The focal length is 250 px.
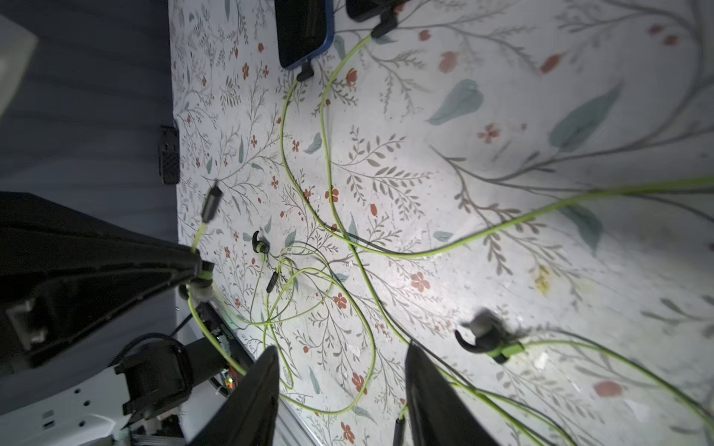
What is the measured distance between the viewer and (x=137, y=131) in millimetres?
497

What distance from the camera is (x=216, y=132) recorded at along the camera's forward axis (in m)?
0.374

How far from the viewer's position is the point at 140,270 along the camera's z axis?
12.5cm

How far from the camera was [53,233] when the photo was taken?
0.345 feet

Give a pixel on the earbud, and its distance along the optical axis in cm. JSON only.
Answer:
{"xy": [483, 336], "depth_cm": 14.8}

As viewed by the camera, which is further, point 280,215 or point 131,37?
point 131,37

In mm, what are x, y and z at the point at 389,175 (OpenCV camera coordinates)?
(33, -31, 189)

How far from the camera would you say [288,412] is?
32.6 centimetres

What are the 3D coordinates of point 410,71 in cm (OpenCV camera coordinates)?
(4.4, -9.3, 16.9)

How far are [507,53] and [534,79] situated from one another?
2.0 centimetres

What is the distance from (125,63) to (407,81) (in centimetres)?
56.8

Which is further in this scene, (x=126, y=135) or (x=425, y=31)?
(x=126, y=135)

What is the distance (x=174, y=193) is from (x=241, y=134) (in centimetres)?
35.2

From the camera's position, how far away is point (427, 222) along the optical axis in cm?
17.3

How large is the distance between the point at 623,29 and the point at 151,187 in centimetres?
68.4

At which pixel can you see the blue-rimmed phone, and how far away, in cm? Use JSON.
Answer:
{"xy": [303, 31], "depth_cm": 22.1}

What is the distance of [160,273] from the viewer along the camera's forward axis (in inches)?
5.19

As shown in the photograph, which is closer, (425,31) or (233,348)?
(425,31)

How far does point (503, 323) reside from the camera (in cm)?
14.9
